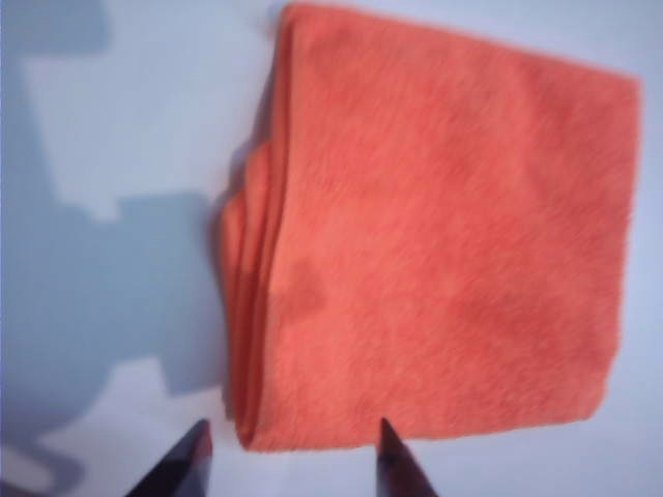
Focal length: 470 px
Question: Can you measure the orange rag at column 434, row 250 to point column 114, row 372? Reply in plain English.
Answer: I get 4.7 inches.

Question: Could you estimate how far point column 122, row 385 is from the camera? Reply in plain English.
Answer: I'd say 6.3 inches.

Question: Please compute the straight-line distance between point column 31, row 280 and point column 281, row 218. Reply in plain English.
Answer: The distance is about 3.2 inches.

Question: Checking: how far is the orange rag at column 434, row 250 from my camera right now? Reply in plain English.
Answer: 7.0 inches or so.

